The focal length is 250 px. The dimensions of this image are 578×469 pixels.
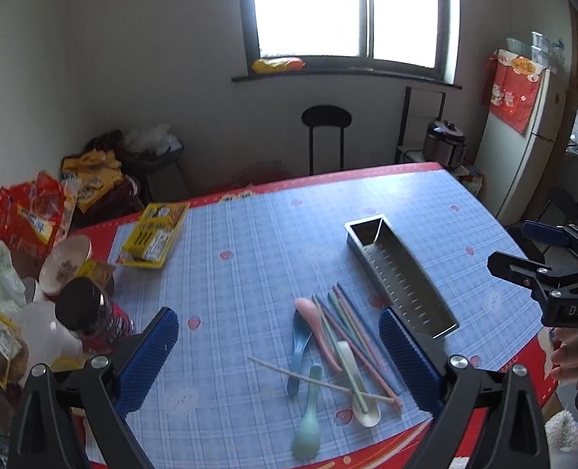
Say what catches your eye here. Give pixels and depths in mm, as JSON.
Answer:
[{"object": "blue spoon", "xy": [299, 356], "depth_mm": 343}, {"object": "empty perforated steel tray", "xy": [402, 277], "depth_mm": 454}, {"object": "rice cooker", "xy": [445, 144], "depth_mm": 1190}, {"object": "pink spoon", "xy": [317, 324], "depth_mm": 381}, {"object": "yellow packet", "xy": [155, 234], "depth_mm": 502}, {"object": "stool", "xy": [326, 136], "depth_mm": 1344}]

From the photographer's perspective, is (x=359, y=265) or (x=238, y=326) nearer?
(x=238, y=326)

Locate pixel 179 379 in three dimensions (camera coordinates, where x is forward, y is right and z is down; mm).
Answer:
(326, -174, 233)

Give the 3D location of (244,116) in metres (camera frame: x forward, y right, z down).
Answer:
(1.184, -0.223, -0.610)

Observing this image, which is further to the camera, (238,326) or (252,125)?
(252,125)

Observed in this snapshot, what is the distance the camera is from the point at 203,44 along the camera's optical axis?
34.61 inches

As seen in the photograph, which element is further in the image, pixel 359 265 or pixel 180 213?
pixel 180 213

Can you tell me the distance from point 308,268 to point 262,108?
1.015 meters

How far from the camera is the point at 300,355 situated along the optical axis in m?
0.344

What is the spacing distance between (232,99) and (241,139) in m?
0.229

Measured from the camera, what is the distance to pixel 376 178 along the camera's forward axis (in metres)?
0.700

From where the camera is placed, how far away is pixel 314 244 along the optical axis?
52.5 centimetres

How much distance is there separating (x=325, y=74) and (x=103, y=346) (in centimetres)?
141.1

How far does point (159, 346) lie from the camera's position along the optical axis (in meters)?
0.089

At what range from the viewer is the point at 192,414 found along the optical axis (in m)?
0.287

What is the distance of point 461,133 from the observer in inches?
45.98

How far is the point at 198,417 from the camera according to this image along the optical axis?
0.283 meters

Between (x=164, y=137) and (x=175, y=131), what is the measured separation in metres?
0.206
